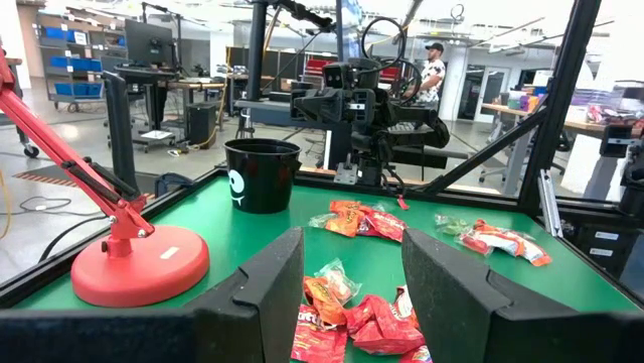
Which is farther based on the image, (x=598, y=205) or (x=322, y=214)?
(x=598, y=205)

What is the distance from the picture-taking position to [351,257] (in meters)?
0.48

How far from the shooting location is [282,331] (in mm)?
74

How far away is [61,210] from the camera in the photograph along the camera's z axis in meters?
2.39

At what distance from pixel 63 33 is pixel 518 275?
20.178ft

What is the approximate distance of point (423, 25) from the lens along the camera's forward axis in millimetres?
4578

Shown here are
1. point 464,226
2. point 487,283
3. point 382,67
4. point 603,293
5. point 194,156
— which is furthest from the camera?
point 194,156

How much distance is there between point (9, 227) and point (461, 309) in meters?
2.90

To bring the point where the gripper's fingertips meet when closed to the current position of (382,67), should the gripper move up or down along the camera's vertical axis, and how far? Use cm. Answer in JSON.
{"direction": "up", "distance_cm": 25.7}

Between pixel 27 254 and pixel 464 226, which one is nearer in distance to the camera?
pixel 464 226

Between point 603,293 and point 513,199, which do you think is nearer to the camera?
point 603,293

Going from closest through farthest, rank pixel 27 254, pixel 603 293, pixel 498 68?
pixel 603 293 → pixel 27 254 → pixel 498 68

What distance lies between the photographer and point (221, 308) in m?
0.06

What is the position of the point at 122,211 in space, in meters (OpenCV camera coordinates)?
(-0.225, 0.029, 0.359)

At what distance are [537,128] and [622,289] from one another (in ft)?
1.18

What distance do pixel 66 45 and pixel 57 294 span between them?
5845 millimetres

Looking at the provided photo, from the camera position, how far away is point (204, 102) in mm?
4852

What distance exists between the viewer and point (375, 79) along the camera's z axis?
65.5 centimetres

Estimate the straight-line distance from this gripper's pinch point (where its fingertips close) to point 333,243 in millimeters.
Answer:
413

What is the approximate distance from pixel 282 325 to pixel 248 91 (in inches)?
46.37

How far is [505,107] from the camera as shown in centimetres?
293.3

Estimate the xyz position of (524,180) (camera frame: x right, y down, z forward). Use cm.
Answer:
(45.5, -0.9, 73.8)

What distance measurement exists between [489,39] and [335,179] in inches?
189.02

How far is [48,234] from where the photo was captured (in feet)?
6.74

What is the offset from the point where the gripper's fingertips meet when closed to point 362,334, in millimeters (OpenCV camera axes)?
(26, 124, 201)

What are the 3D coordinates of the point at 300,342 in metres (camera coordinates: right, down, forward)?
(-0.023, 0.148, 0.306)

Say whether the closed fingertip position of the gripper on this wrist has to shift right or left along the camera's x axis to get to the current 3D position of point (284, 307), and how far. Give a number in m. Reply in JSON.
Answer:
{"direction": "left", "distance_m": 0.019}
